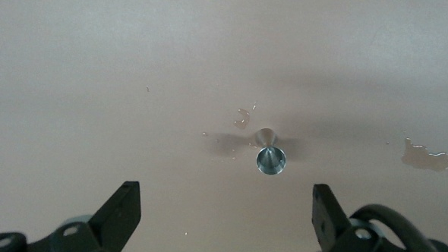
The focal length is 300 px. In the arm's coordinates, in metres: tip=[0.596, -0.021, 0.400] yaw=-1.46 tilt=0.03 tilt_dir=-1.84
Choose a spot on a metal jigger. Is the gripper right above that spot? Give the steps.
Metal jigger: at (270, 159)
Where the gripper would land: (234, 98)
Gap right in the picture ~ 0.058 m
Gap up in the picture ~ -0.089 m
Picture right, in the arm's axes = (cos(yaw), sin(yaw)) = (cos(-1.46), sin(-1.46)) = (0.111, -0.994)
Picture up, in the arm's axes = (-sin(yaw), cos(yaw)) = (0.994, 0.111)
Move = gap right * picture right + gap up * picture up = 0.058 * (0.111, -0.994) + (-0.089) * (0.994, 0.111) = (-0.082, -0.068) m
New position = tip + move = (0.596, -0.021) + (-0.082, -0.068) = (0.514, -0.089) m
Distance to move = sqrt((-0.082)**2 + (-0.068)**2) = 0.107 m
Lined up (within 0.02 m)? 0.107 >= 0.02, so no
